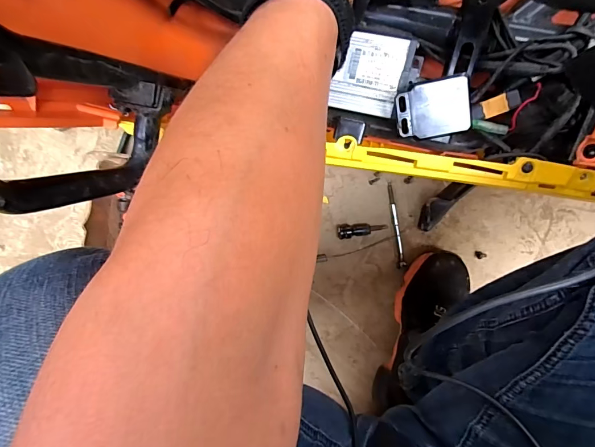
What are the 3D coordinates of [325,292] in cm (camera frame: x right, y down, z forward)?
(4.7, 11.5, 59.4)

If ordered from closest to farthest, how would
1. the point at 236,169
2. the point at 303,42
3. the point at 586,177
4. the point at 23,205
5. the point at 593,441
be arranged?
1. the point at 236,169
2. the point at 303,42
3. the point at 23,205
4. the point at 593,441
5. the point at 586,177

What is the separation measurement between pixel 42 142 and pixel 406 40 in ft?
1.824

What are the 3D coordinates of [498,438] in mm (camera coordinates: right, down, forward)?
(158, 169, 284)

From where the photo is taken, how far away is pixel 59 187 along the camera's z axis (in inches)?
7.89

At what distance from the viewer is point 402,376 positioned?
45.7 centimetres

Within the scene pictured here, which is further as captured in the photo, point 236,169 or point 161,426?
point 236,169

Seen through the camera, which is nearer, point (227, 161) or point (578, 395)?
point (227, 161)

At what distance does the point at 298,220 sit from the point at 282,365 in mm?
45

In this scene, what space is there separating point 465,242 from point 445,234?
35 millimetres

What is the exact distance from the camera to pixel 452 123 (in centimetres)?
30.0

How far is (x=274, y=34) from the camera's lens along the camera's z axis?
0.157 metres

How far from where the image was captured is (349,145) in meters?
0.336

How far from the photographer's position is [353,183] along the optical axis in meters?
0.564

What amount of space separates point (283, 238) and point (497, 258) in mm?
578

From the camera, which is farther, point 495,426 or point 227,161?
point 495,426

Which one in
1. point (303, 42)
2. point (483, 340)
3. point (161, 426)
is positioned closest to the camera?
point (161, 426)

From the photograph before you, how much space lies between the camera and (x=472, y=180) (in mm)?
334

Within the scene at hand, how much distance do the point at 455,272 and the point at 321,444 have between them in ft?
1.154

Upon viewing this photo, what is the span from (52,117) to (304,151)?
0.765 feet

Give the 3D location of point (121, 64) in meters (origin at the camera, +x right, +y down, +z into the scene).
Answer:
(-0.117, -0.105, 0.232)

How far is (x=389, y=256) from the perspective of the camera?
0.578 metres

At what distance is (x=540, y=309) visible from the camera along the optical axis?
0.973 ft
